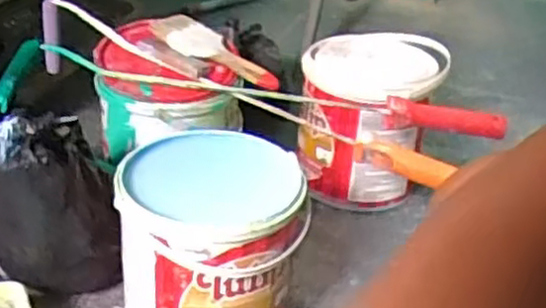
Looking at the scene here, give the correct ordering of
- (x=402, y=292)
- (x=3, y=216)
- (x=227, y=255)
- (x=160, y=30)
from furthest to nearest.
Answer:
(x=160, y=30) → (x=3, y=216) → (x=227, y=255) → (x=402, y=292)

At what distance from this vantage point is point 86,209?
723 millimetres

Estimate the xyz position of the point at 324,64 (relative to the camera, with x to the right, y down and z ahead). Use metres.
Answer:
(0.071, -0.122, 0.973)

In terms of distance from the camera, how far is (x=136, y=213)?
65.4 cm

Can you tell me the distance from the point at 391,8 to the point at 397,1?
35 mm

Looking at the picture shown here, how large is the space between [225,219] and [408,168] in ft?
0.817

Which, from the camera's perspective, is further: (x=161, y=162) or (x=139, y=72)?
(x=139, y=72)

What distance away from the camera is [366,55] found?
3.269ft

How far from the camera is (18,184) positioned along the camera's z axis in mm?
684

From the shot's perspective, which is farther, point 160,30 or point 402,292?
point 160,30

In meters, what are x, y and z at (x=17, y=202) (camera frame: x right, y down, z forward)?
(-0.253, 0.048, 0.695)

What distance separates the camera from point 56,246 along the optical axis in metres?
0.723

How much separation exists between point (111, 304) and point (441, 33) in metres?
1.326

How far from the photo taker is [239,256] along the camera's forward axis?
0.647m

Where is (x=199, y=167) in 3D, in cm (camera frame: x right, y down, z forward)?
(-7.3, 1.4, 70.0)

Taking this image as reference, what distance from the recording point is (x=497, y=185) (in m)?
0.289

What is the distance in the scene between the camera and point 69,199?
0.699 metres

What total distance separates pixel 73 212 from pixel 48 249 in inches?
2.22

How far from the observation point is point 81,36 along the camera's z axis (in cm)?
96.7

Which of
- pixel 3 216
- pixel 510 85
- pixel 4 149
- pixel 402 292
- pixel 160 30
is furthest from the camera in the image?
pixel 510 85

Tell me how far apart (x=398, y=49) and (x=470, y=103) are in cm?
41.4

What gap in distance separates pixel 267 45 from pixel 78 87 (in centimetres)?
34.8
